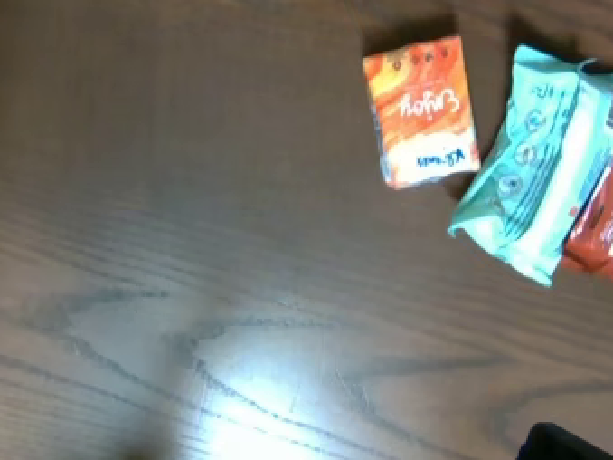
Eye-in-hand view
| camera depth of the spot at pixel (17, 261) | 369 millimetres. |
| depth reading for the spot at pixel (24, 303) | 374 millimetres. |
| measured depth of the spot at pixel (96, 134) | 358 millimetres. |
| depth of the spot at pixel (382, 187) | 370 millimetres. |
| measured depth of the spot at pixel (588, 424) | 399 millimetres. |
